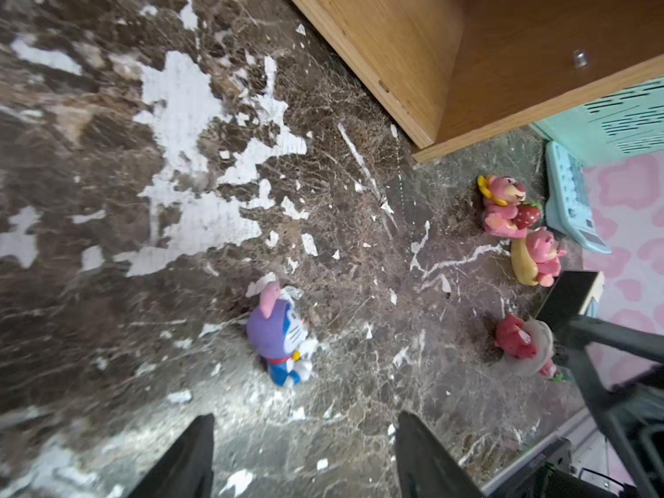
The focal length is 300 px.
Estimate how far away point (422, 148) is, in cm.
23.8
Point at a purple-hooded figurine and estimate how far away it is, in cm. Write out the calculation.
Position in the image: (277, 332)
Edges: (256, 350), (302, 323)
Span in pixels = sqrt((302 - 256)**2 + (350 - 323)**2) = 53 px
Physical span ~ 2.6 cm
Distance = focal length * physical span / span in pixels = 300 * 2.6 / 53 = 14.7 cm
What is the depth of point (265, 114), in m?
0.172
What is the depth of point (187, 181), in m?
0.146
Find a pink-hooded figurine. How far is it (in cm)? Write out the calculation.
Position in the image: (502, 191)
Edges: (501, 177), (503, 236)
Span in pixels = sqrt((503 - 501)**2 + (236 - 177)**2) = 59 px
Physical span ~ 5.4 cm
Distance = focal length * physical span / span in pixels = 300 * 5.4 / 59 = 27.5 cm
